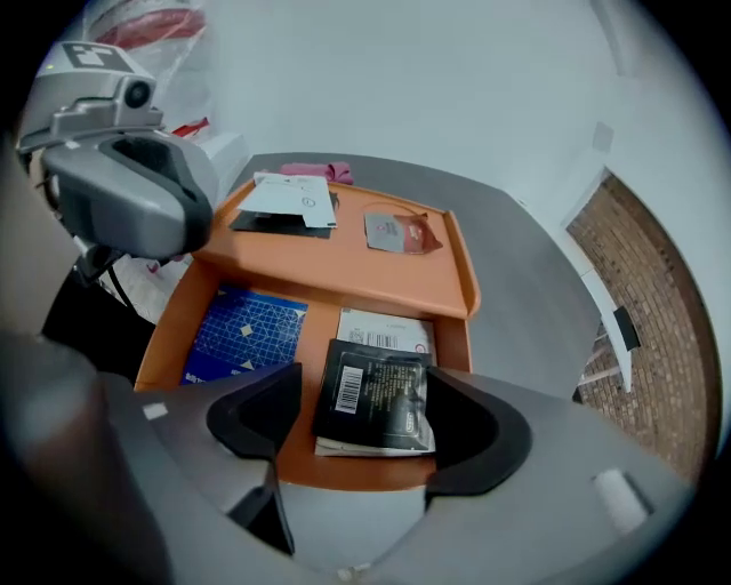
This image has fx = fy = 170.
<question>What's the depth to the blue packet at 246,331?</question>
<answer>Around 13.3 cm.</answer>
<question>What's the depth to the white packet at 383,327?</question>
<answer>Around 16.2 cm.</answer>
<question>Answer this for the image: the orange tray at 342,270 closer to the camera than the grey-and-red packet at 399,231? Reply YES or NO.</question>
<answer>YES.</answer>
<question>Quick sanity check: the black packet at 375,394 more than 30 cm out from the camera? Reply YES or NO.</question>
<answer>NO.</answer>
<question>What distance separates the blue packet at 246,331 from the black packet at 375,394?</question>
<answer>Around 12.2 cm.</answer>
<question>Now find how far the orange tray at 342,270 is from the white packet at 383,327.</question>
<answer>Around 7.2 cm.</answer>
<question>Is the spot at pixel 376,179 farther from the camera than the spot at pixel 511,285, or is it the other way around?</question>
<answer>The spot at pixel 376,179.</answer>
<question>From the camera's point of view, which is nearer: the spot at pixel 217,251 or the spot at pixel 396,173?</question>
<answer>The spot at pixel 217,251.</answer>
